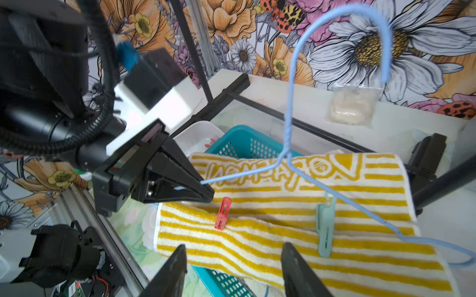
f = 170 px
Question: Fingertips to the mint clothespin seen at x=326, y=210: how far?
Answer: 15.6 cm

Question: From the jaws, how far left or right is the striped towel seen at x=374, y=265?
Answer: 16.0 cm to the right

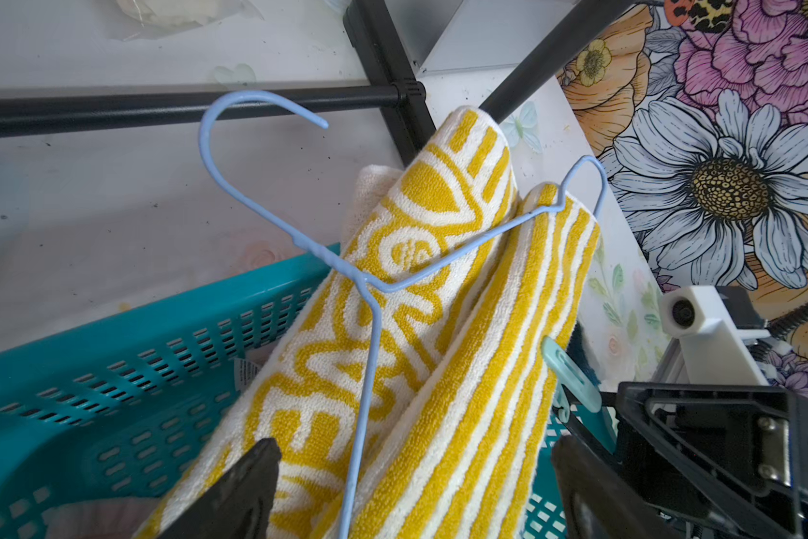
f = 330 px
Question: Fingertips to the teal basket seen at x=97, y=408: how far?
Answer: 18.2 cm

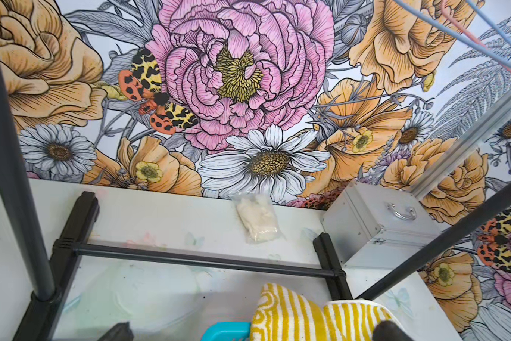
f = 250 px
Question: Fingertips to the basket seen at x=226, y=338: how far?
Answer: 29.4 cm

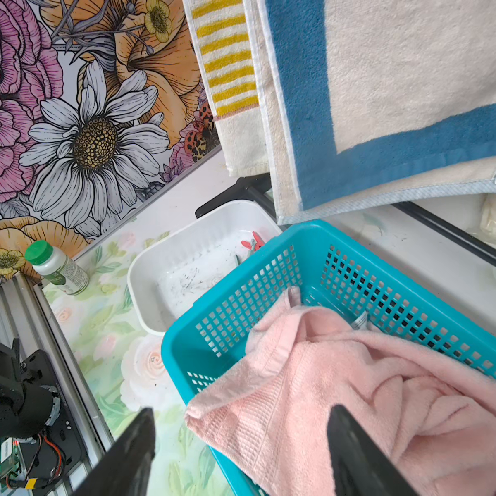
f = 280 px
Question: Fingertips to the teal basket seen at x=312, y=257: how far?
Answer: 32.0 cm

